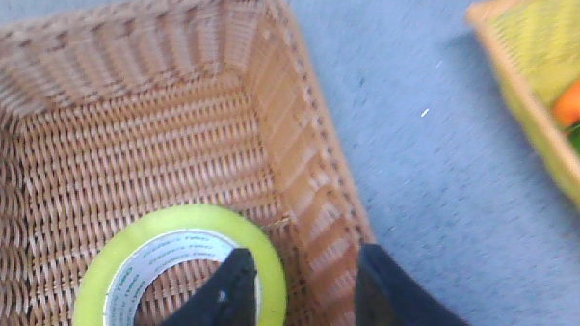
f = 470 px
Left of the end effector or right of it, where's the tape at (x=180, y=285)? left
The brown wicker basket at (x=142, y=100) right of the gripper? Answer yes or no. no
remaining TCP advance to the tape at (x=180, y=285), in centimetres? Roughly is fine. ~16 centimetres
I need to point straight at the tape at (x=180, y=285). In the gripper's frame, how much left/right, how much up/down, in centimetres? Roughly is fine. 8 centimetres to the left, 10 centimetres down
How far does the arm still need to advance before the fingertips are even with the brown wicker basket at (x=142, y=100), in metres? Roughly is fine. ~0.26 metres
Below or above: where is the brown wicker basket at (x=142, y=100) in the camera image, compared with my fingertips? above
